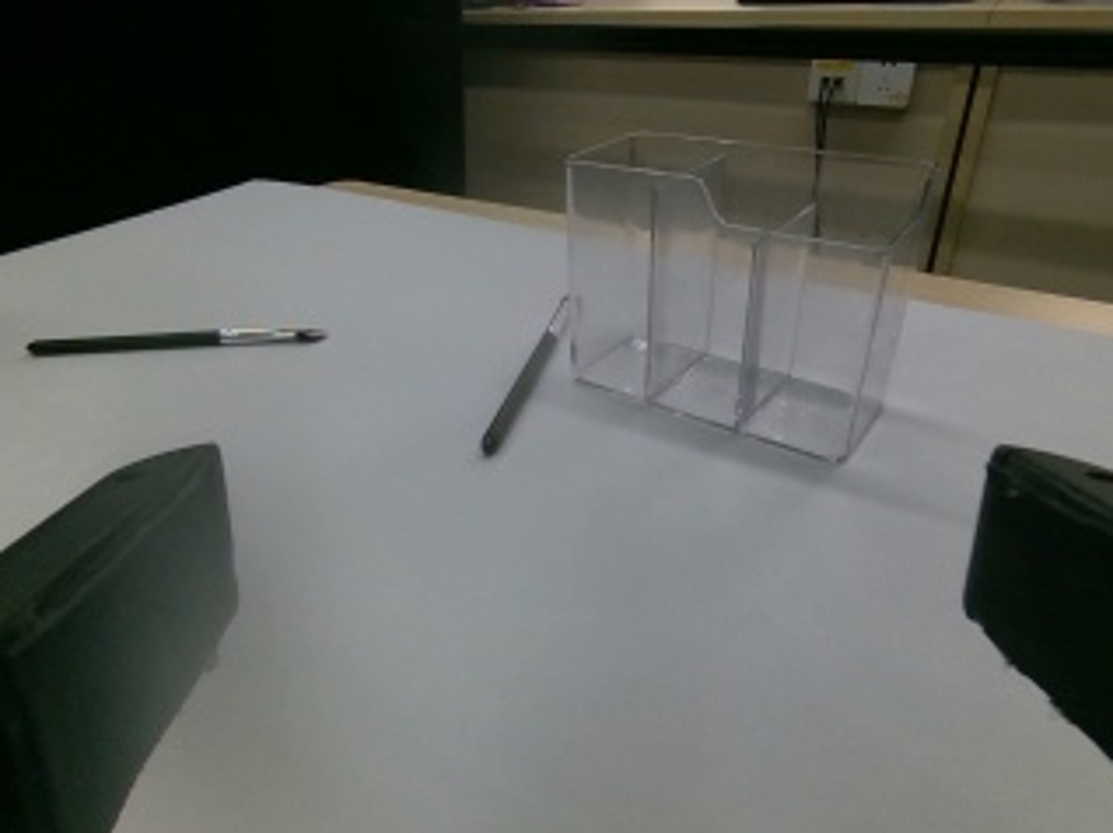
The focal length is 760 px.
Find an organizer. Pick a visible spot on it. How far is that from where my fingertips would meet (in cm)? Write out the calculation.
Where the fingertips would meet: pixel (591, 462), depth ≈ 11.2 cm
Organizer: pixel (740, 239), depth ≈ 27.0 cm
Ahead = object depth - fingertip depth = 27.0 - 11.2 = 15.8 cm
Right of the fingertips ≈ 6.6 cm
Down from the fingertips ≈ -7.0 cm
Total distance = √(ahead² + right² + down²) = √(15.8² + 6.6² + (-7.0)²) = 18.5 cm
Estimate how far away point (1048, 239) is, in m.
1.298
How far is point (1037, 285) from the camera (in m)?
1.337
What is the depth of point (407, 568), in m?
0.251
